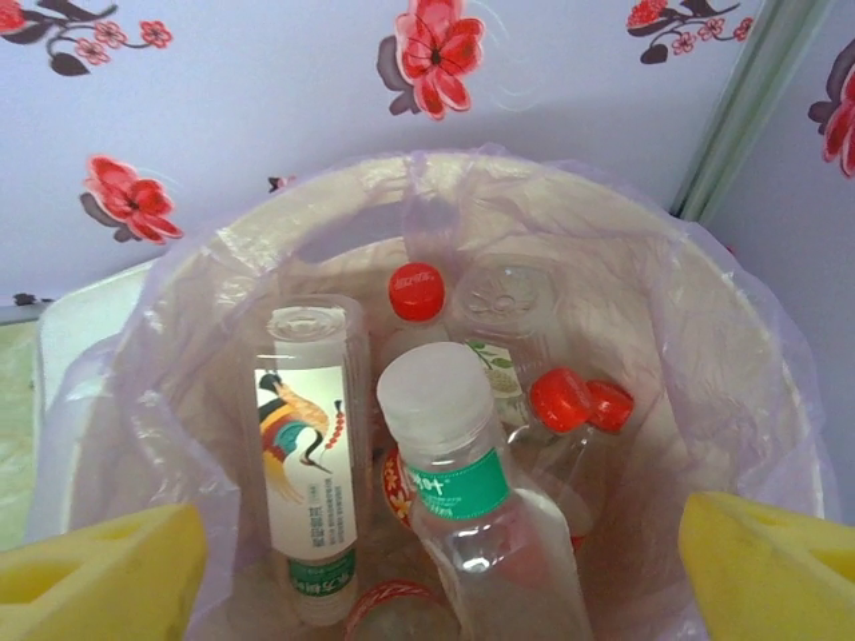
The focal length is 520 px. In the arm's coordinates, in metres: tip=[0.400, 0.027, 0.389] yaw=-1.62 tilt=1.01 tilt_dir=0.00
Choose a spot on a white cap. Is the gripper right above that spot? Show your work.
White cap: pixel (434, 394)
Where the gripper would land: (474, 595)
Error right in the picture ≈ -0.007 m
Error up in the picture ≈ 0.056 m
Picture right, in the arm's axes = (cos(yaw), sin(yaw)) = (cos(-1.62), sin(-1.62)) = (-0.049, -0.999)
Picture up, in the arm's axes = (-sin(yaw), cos(yaw)) = (0.999, -0.049)
Move = error right · picture right + error up · picture up = -0.007 · (-0.049, -0.999) + 0.056 · (0.999, -0.049) = (0.056, 0.004) m
Goal = tip + move = (0.400, 0.027) + (0.056, 0.004) = (0.456, 0.031) m
Distance to move = √(0.056² + 0.004²) = 0.056 m
Lined up (within 0.02 m)? 0.056 ≥ 0.02, so no
